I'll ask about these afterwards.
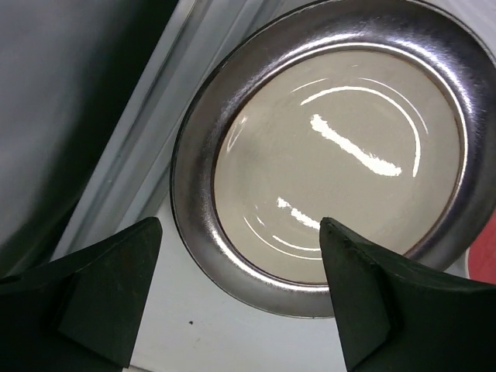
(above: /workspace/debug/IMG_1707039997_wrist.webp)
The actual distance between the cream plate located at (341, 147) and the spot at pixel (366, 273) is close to 5.6in.
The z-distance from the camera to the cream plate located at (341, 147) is 8.6in.
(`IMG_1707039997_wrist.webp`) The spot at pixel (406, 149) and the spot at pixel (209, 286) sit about 7.7in from each other.
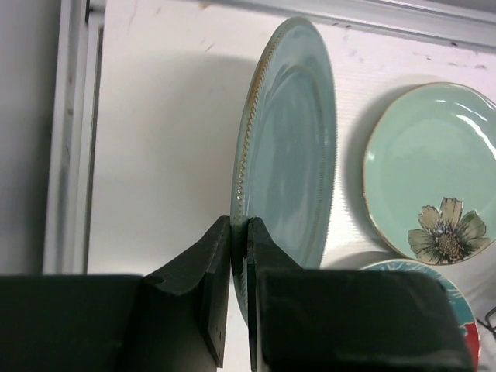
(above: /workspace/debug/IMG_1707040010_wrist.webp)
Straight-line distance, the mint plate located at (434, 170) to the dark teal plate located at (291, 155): 8.5in.
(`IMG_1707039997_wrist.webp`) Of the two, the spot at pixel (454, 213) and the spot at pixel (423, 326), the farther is the spot at pixel (454, 213).
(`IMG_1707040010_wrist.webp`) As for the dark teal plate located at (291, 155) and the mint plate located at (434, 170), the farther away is the mint plate.
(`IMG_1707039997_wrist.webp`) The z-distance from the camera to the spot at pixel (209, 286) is 10.5in.
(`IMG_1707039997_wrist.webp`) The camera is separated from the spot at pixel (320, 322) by 11.5in.
